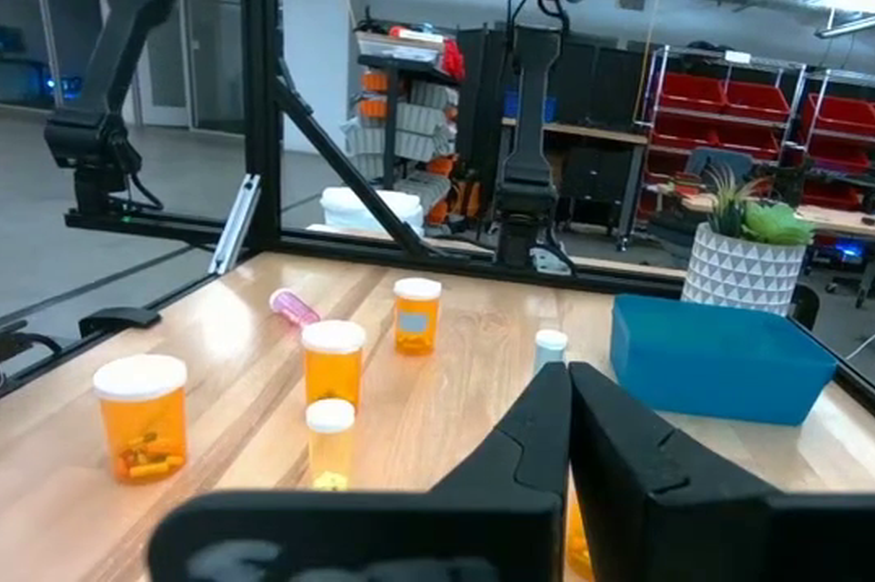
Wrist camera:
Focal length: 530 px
<question>Is the gripper more to the left than the blue bin at (714, 361) is?</question>
<answer>Yes.</answer>
<question>What's the approach-axis offset to the blue bin at (714, 361) from the fingertips? Reply in plain English.</question>
<answer>0.302 m ahead.</answer>
<question>What is the distance that the fingertips are from the white cap at (140, 377)? Reply in plain English.</question>
<answer>approx 0.298 m</answer>
